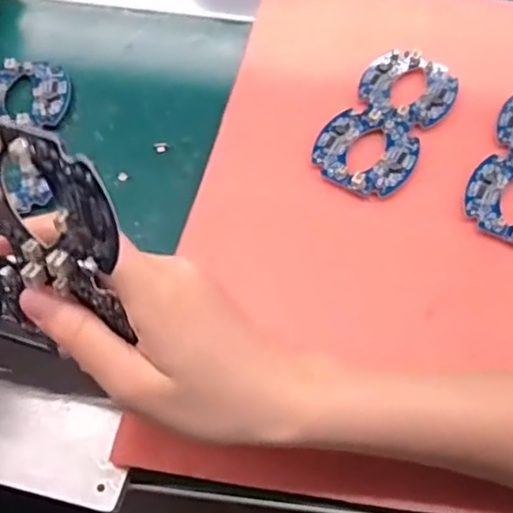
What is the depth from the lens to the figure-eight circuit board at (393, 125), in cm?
42.2
